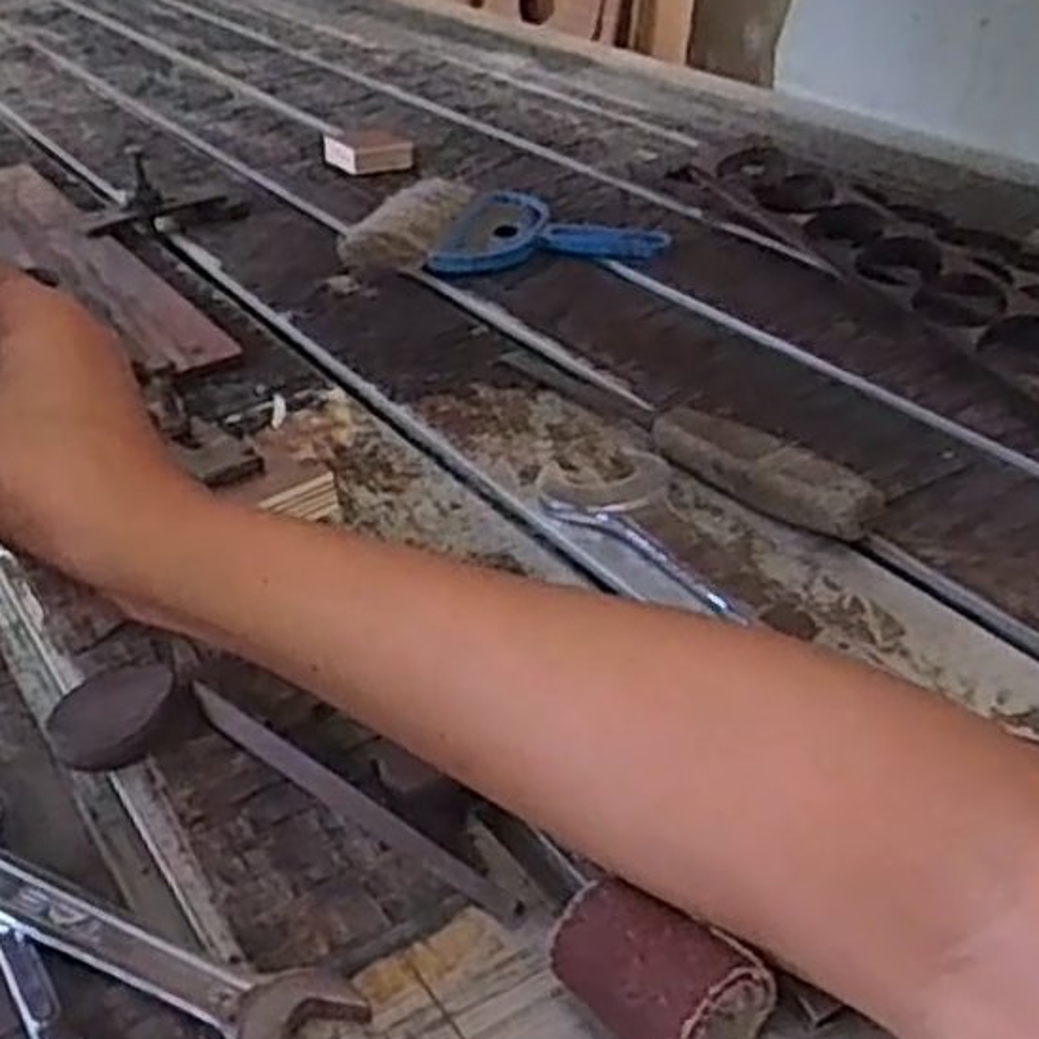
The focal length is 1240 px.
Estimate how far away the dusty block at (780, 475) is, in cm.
52.6
